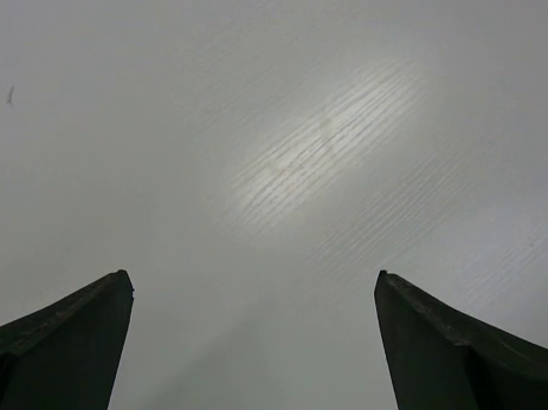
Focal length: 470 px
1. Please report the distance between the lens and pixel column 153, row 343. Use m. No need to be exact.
About 0.33 m.
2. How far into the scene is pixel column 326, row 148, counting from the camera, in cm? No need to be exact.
Maybe 36 cm.
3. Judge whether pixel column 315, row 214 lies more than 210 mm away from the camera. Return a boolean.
True
